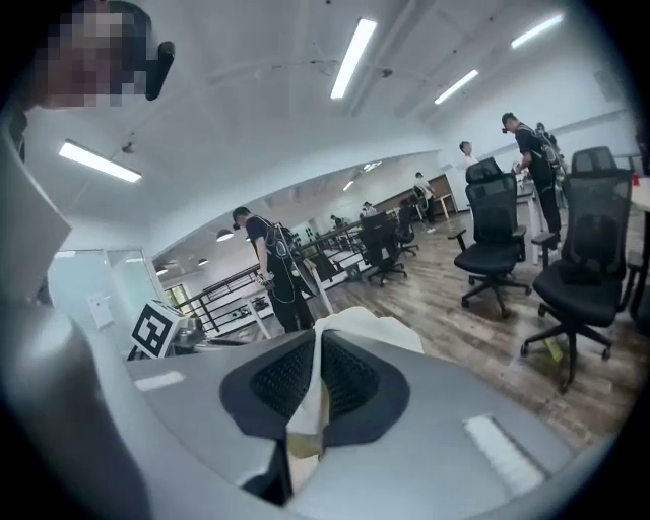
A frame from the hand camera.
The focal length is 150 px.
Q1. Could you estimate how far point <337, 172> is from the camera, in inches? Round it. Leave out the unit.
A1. 112

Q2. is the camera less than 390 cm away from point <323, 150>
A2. Yes.

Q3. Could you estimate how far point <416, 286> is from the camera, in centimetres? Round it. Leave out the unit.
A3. 172

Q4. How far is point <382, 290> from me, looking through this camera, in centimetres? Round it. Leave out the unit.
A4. 203

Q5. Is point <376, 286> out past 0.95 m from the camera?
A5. Yes.

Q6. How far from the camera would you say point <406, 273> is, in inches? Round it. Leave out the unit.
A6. 82

